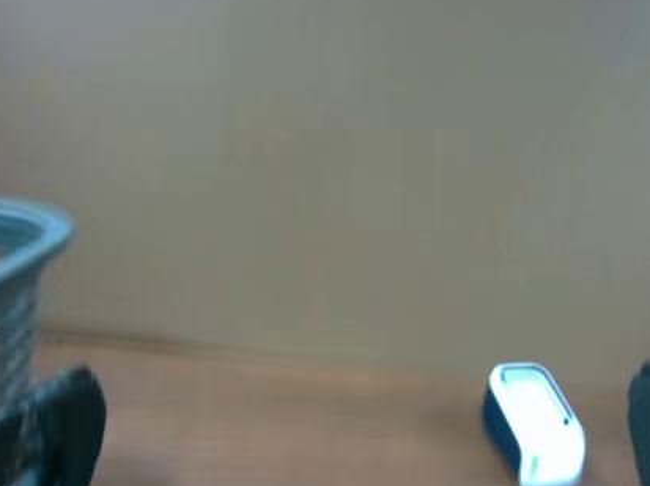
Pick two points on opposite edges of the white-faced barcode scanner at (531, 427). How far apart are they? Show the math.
Actual size ~ 9.8 cm
Edges: (498, 447), (568, 406)
Size in the image = sqrt((568 - 498)**2 + (447 - 406)**2) = 81 px
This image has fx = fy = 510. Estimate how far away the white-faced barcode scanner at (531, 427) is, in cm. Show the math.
Distance = focal length * actual size / size in the image = 510 * 9.8 / 81 = 61.7 cm
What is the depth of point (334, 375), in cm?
72.5
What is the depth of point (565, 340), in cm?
77.9
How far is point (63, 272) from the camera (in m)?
0.69
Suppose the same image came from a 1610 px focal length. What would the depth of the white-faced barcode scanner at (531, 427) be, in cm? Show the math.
Distance = focal length * actual size / size in the image = 1610 * 9.8 / 81 = 194.8 cm
